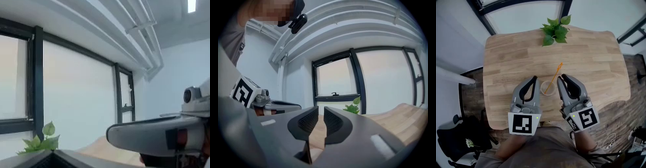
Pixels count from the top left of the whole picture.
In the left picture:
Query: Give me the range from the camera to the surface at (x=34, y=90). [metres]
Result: 0.764 metres.
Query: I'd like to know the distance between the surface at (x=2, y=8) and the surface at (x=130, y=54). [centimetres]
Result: ~204.5 centimetres
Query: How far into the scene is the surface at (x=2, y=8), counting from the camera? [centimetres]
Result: The surface at (x=2, y=8) sits about 52.9 centimetres away.
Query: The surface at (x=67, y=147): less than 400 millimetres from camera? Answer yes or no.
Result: No.
